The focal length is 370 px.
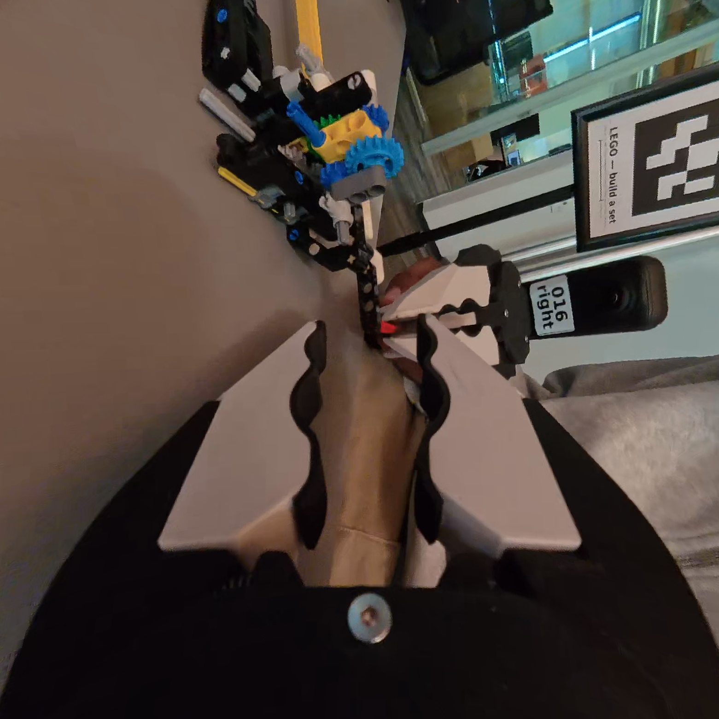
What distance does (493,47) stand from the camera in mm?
4906

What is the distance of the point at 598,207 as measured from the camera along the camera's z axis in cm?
66.7

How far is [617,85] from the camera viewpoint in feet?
10.884

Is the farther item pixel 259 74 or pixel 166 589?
pixel 259 74

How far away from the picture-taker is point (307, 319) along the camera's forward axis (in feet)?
0.585

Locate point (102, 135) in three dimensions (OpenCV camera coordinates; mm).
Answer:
(-70, -61, 106)

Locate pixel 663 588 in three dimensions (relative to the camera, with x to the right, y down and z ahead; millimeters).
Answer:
(47, 35, 55)

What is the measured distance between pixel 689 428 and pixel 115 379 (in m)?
0.349

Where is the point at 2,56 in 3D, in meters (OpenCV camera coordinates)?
(-0.080, -0.068, 0.088)

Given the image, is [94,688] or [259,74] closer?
[94,688]

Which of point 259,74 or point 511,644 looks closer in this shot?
point 511,644

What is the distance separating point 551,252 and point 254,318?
3176mm

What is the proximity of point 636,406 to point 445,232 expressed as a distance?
23.57 inches

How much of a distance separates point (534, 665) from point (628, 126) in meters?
0.804

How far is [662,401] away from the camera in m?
0.278

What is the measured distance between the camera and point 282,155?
0.137 meters

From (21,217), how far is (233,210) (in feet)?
0.233

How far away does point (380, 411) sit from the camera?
0.242 meters

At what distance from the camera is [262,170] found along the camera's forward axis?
138 millimetres

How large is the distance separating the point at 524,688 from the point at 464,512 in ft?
0.087

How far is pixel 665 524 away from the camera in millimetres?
232
